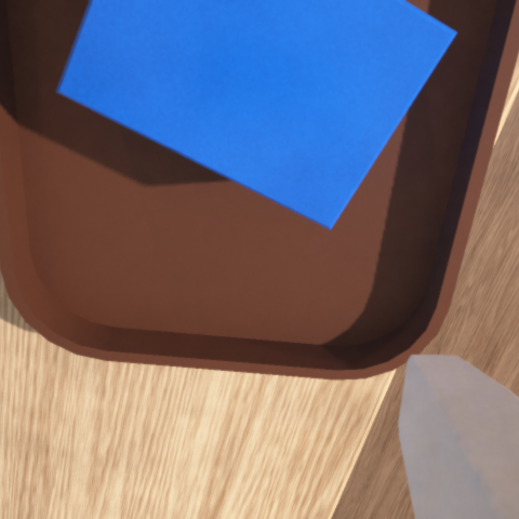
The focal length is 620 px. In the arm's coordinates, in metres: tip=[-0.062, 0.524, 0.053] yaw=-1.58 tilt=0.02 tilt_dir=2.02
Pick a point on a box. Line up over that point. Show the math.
Box: pixel (260, 85)
Spot straight below the gripper: (232, 167)
Gap right in the picture ≈ 0.009 m
Gap up in the picture ≈ 0.031 m
Picture right, in the arm's axes = (cos(yaw), sin(yaw)) = (cos(-1.58), sin(-1.58)) = (-0.009, -1.000)
Picture up, in the arm's axes = (-sin(yaw), cos(yaw)) = (1.000, -0.009)
Move = gap right × picture right + gap up × picture up = 0.009 × (-0.009, -1.000) + 0.031 × (1.000, -0.009) = (0.031, -0.009) m
Goal = tip + move = (-0.062, 0.524) + (0.031, -0.009) = (-0.031, 0.515) m
Length of the move = √(0.031² + (-0.009)²) = 0.032 m
Already lined up (within 0.02 m)? 0.032 ≥ 0.02, so no
